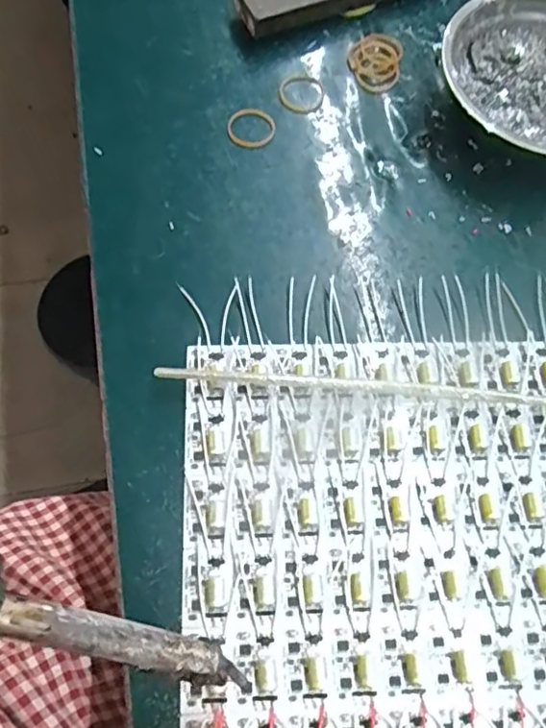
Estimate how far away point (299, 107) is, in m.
0.37
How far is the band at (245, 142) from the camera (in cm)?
35.9
